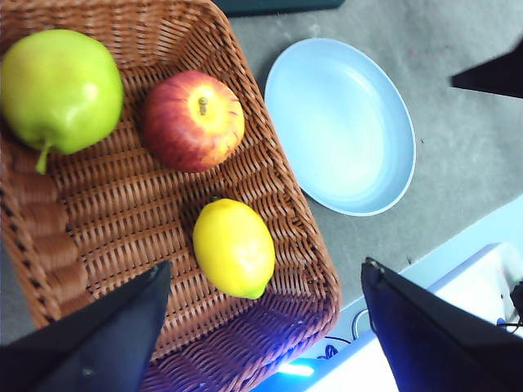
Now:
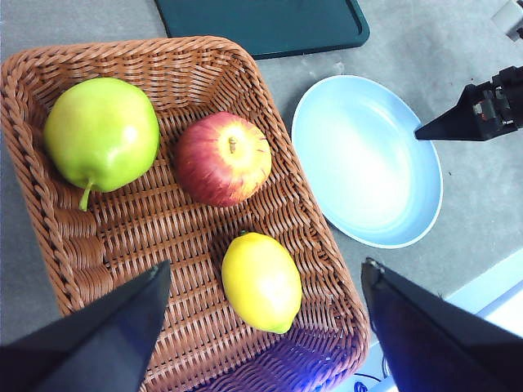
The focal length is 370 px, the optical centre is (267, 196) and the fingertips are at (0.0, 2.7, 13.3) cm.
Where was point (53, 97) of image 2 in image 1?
[3, 49]
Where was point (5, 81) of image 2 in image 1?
out of view
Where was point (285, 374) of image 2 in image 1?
[258, 338]
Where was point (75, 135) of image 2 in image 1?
[29, 92]
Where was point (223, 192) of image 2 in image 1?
[193, 156]
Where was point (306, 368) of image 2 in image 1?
[279, 332]
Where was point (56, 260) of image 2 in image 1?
[12, 227]
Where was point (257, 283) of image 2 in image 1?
[229, 250]
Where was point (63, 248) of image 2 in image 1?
[20, 214]
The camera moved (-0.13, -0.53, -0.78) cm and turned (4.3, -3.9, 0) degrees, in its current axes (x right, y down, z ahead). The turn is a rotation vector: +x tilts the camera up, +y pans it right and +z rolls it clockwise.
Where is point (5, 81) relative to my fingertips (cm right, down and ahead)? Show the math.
Match in image 1: out of view, so can't triangulate
Depth by eye ~ 23.8 cm
Right of the camera = (x - centre x) * depth / focal length = (5 - 267) * 23.8 / 370 = -16.9 cm
Down from the camera = (y - centre y) * depth / focal length = (81 - 196) * 23.8 / 370 = -7.4 cm
From the fingertips = (right, down, depth) - fingertips = (-16.9, -7.4, 23.8) - (0.0, 2.7, 13.3) = (-16.9, -10.1, 10.5) cm
Would closing now pinch that exact spot? no
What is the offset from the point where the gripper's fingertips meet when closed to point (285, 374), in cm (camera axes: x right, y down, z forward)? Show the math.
Match in image 1: (258, 338)
Lens distortion: small
Without the rotation = (258, 338) rotated by (-4.3, 3.9, 0) degrees = (283, 371)
Parallax in y = 371 - 374 = -3 px, too small to triangulate
Depth by eye ~ 27.9 cm
Right of the camera = (x - centre x) * depth / focal length = (285 - 267) * 27.9 / 370 = 1.4 cm
Down from the camera = (y - centre y) * depth / focal length = (374 - 196) * 27.9 / 370 = 13.4 cm
From the fingertips = (right, down, depth) - fingertips = (1.4, 13.4, 27.9) - (0.0, 2.7, 13.3) = (1.4, 10.7, 14.6) cm
Would closing now pinch that exact spot? no
